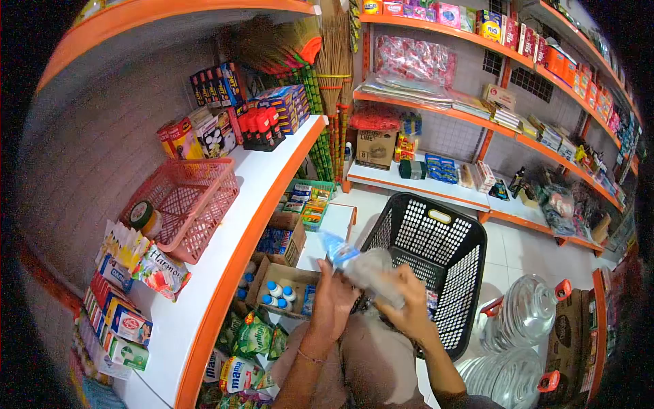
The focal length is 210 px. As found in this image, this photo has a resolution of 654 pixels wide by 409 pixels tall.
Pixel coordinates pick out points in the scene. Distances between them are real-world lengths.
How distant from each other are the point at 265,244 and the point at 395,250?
0.622m

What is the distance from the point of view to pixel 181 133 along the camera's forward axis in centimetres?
37.3

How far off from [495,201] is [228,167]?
1370mm

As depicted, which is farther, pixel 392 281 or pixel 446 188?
pixel 446 188

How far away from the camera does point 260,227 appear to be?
38.3 cm

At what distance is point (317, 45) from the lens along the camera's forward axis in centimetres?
67.8

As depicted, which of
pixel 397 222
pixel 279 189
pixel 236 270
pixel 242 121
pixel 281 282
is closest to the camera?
pixel 236 270

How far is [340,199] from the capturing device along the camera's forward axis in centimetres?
126.2

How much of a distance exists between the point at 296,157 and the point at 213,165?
21.1 centimetres

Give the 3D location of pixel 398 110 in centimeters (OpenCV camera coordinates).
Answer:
(39.8, -60.0, 113.8)

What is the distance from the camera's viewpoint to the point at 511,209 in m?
0.978

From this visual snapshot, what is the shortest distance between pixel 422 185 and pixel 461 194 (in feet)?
0.853

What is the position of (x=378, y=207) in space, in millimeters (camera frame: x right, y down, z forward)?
(250, -4, 1146)

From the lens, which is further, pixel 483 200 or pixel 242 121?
pixel 483 200

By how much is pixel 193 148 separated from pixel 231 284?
1.168 feet

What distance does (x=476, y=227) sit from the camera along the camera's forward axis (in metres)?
0.689

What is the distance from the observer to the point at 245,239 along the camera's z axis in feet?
1.128

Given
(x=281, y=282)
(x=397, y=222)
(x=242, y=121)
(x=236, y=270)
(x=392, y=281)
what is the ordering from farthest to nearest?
(x=397, y=222) > (x=281, y=282) > (x=242, y=121) > (x=236, y=270) > (x=392, y=281)

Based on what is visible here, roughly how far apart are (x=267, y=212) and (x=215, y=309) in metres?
0.216

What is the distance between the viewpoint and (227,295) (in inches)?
11.54

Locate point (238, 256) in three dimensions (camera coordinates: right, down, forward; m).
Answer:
(-0.163, 0.083, 0.325)

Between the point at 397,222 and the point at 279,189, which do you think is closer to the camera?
the point at 279,189

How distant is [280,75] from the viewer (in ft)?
2.284
